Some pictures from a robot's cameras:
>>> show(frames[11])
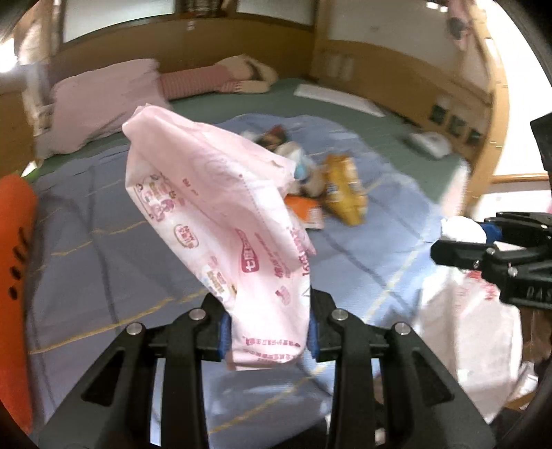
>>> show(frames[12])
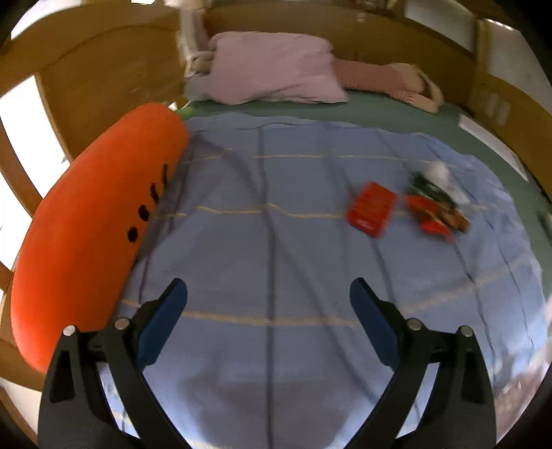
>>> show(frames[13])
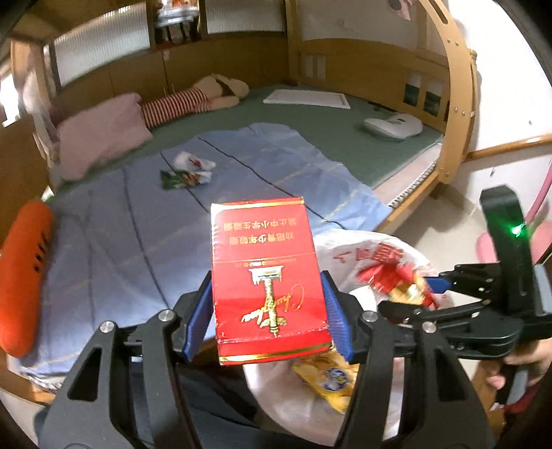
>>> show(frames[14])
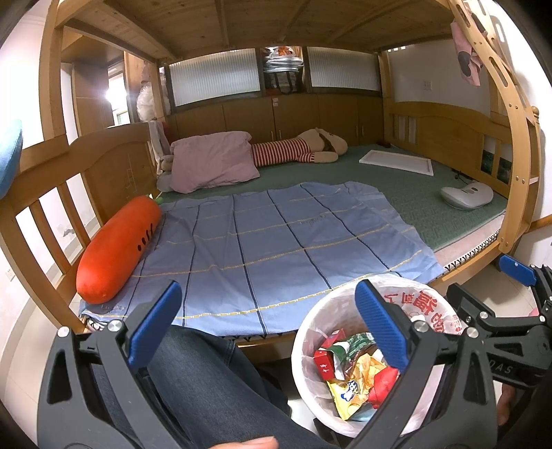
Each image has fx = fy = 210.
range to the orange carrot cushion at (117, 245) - 0.476m
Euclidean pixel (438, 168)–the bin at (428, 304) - 1.246m
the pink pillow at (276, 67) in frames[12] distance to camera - 0.585m
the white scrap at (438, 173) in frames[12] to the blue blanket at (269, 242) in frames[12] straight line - 0.330m
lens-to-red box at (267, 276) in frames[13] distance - 0.104m
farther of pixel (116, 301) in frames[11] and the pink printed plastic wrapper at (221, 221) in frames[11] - pixel (116, 301) in frames[11]
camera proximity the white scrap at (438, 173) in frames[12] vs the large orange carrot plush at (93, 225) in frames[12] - the large orange carrot plush
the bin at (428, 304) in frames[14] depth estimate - 0.278m
